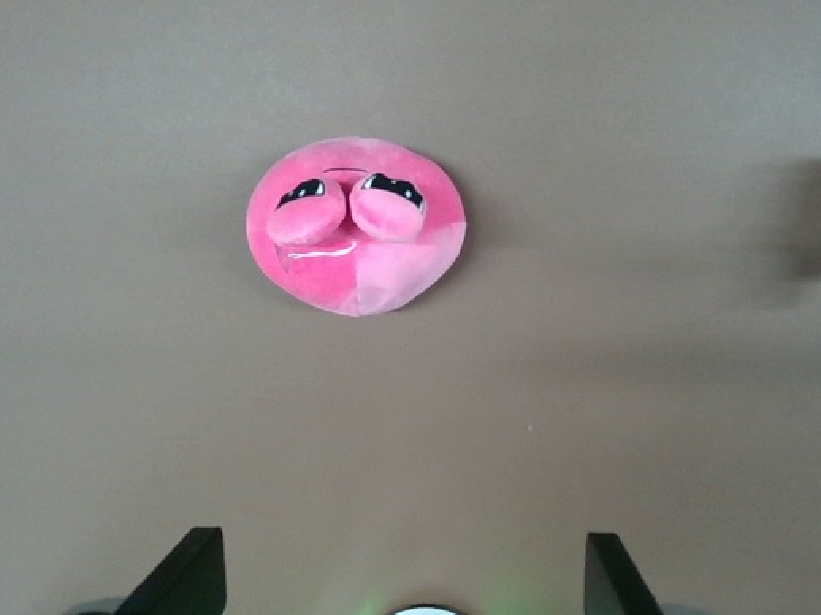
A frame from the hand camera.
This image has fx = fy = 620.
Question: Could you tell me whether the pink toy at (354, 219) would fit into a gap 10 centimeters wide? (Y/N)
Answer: N

